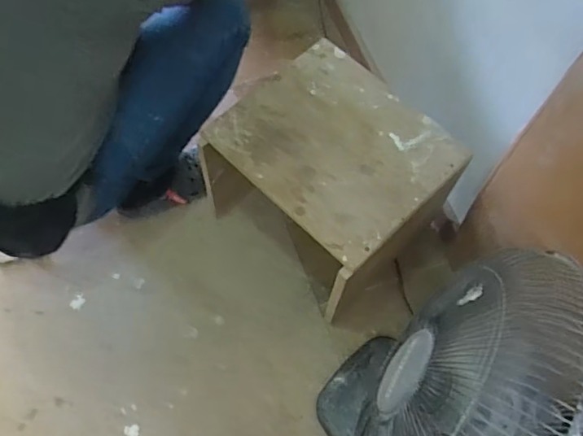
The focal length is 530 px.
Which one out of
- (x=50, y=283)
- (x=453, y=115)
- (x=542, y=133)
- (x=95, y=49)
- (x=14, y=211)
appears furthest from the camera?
(x=50, y=283)

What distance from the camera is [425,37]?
1.041m

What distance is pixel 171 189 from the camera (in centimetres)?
114.3

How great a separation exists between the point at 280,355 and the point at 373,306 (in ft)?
0.712

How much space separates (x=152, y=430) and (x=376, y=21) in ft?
3.234

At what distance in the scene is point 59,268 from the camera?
112.5 centimetres

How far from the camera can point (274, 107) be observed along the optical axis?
0.923 m

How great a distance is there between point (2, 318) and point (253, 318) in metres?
0.513

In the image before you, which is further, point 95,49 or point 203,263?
point 203,263

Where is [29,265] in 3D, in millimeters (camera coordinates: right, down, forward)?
(-557, 101, 1126)

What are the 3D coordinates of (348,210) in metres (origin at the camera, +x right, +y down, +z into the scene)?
(0.091, -0.012, 0.837)

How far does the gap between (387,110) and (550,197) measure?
32.2cm

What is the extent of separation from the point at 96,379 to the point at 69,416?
0.264 ft

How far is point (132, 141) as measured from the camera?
897 millimetres

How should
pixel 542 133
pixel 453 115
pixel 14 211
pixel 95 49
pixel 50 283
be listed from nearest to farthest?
pixel 542 133 → pixel 95 49 → pixel 14 211 → pixel 453 115 → pixel 50 283

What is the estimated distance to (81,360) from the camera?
1.065 metres

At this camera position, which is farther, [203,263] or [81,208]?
[203,263]

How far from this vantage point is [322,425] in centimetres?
100.4

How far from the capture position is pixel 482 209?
87.8cm

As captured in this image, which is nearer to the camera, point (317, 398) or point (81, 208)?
point (81, 208)

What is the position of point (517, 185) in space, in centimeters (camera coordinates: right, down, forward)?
(32.2, -4.6, 75.3)

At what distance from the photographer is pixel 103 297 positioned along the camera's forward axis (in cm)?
110.7
